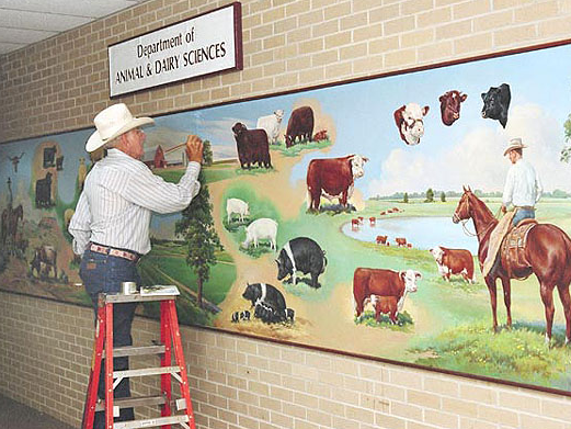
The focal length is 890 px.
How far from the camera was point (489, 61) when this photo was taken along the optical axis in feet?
11.6

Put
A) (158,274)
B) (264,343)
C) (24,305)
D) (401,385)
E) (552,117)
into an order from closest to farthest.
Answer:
(552,117) → (401,385) → (264,343) → (158,274) → (24,305)

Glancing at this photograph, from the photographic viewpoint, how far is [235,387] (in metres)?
5.03

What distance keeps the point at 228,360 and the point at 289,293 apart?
2.43 ft

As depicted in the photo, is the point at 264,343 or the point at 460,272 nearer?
the point at 460,272

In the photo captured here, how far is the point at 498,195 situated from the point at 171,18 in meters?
2.68

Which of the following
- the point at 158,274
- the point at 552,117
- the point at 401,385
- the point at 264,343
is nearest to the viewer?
the point at 552,117

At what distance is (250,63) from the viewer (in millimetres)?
4832

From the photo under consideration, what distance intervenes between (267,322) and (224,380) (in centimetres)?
59

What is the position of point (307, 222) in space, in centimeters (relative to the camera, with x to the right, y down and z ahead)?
(11, 4, 446)

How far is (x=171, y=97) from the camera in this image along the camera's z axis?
5474mm

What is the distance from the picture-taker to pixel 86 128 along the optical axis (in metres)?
6.37

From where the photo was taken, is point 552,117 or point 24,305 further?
point 24,305

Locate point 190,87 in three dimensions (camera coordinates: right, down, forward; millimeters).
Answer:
(-569, -758, 5298)

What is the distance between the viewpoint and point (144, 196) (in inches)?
198

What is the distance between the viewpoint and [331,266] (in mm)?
4308

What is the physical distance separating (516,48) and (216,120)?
82.6 inches

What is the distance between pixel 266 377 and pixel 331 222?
103 centimetres

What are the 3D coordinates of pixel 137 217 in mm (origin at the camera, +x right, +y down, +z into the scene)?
(-858, 19, 5151)

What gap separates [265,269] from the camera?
15.6ft

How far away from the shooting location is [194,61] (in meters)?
5.19

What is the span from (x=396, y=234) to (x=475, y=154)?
1.81 ft
